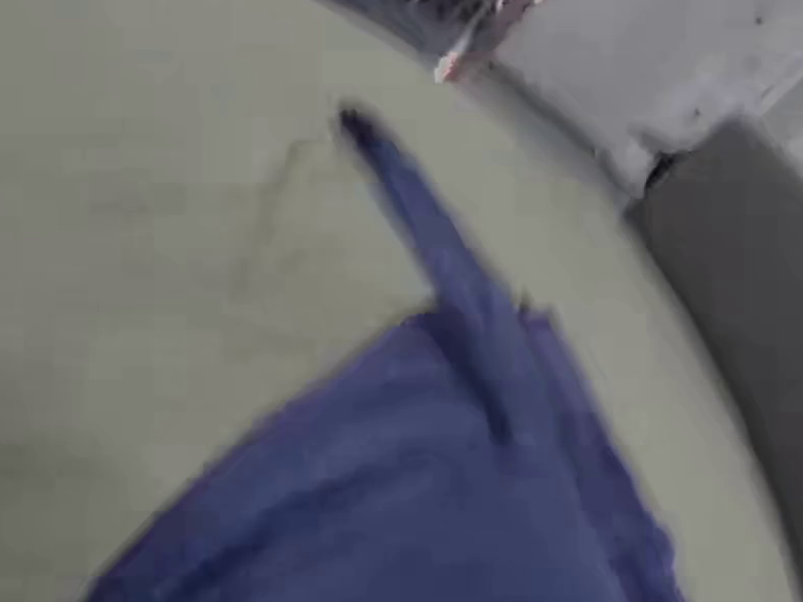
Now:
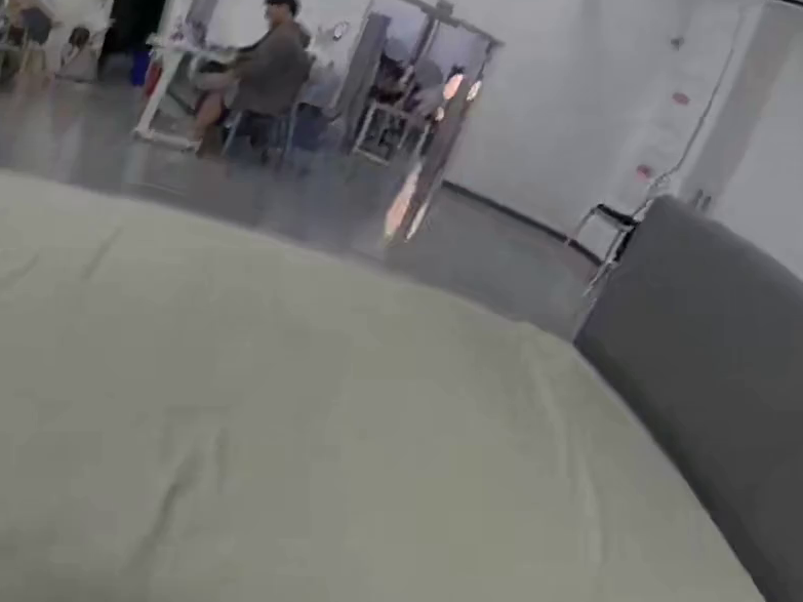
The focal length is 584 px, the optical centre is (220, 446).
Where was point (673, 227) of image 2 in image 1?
[750, 148]
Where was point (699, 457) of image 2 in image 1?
[721, 353]
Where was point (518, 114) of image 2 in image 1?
[585, 20]
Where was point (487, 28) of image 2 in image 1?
out of view
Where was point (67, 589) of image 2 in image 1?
[187, 192]
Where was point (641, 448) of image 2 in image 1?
[669, 325]
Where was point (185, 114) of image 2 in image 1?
out of view
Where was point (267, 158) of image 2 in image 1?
out of view
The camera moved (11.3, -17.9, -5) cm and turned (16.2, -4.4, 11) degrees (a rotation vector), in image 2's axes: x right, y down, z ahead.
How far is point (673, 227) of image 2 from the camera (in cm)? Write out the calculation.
Match in image 1: (750, 148)
Lens distortion: too large to triangulate
Estimated depth ≈ 109.0 cm
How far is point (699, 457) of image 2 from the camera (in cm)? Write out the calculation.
Match in image 1: (721, 353)
Lens distortion: too large to triangulate
Estimated depth ≈ 97.8 cm
